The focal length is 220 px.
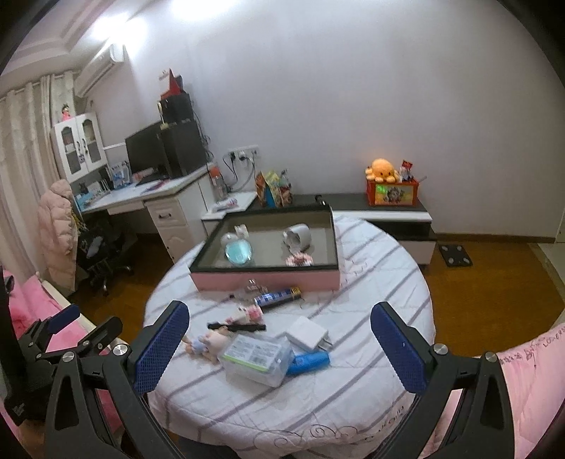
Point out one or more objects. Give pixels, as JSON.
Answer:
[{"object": "clear plastic box", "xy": [255, 360]}]

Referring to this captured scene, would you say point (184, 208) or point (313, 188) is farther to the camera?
point (313, 188)

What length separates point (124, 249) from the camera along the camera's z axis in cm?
207.5

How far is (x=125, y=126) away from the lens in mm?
1537

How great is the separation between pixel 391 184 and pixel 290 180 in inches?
28.03

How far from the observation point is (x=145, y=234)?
7.592 feet

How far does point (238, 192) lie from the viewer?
1663 mm

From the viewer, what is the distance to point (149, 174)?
1.66 m

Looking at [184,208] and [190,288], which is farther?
[184,208]

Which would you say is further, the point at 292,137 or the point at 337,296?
the point at 292,137

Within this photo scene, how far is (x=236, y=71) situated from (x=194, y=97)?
1.291 ft

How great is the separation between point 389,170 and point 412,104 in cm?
52.5

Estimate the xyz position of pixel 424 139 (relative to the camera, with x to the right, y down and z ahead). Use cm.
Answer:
(99.1, -69.5, 111.0)

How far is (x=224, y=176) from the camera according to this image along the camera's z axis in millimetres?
1625

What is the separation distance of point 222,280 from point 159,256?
6.149ft

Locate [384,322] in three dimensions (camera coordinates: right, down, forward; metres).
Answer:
(0.051, 0.038, 0.091)

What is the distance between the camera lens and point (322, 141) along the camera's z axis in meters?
1.33

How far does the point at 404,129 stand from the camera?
3.678 feet
